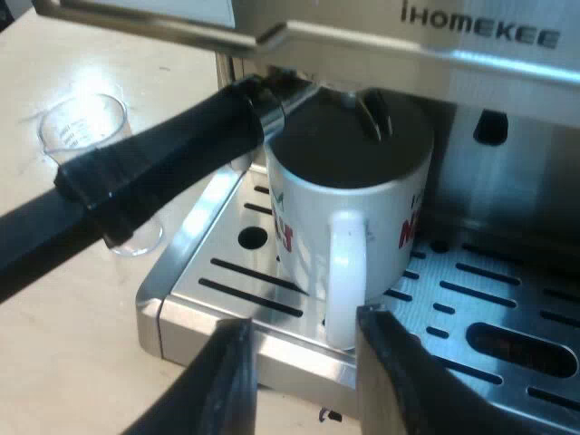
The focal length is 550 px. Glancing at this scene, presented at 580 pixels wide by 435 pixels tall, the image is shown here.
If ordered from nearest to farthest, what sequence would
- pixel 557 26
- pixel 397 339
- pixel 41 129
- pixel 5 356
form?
1. pixel 397 339
2. pixel 557 26
3. pixel 41 129
4. pixel 5 356

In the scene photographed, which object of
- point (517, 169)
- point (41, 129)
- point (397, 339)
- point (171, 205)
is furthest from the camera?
point (171, 205)

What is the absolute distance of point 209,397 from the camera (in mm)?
76

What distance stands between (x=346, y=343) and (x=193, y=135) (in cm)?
12.5

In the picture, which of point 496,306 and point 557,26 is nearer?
point 557,26

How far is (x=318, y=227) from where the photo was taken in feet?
0.864

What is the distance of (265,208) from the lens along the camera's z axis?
0.360 metres

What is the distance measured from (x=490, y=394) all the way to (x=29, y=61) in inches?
21.12

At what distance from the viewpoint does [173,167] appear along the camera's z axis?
7.65 inches

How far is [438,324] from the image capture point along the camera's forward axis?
30.5 cm

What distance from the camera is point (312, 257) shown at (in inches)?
11.28

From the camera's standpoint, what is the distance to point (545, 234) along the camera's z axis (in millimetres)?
329

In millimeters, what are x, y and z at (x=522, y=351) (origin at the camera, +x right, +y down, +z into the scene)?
(120, 66, 298)

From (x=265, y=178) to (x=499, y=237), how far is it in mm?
155

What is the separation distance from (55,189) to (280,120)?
0.278ft

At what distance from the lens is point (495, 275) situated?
32.3 centimetres

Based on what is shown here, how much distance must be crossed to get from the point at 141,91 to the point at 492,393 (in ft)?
1.353

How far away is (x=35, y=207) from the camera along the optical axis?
0.184m

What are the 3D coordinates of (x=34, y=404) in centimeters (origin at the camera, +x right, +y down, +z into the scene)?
(-16.3, 10.9, 34.5)

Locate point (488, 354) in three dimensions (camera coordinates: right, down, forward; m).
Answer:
(0.101, 0.067, 0.294)

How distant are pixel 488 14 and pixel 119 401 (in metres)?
0.305

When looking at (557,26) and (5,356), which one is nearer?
(557,26)

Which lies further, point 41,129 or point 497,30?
point 41,129
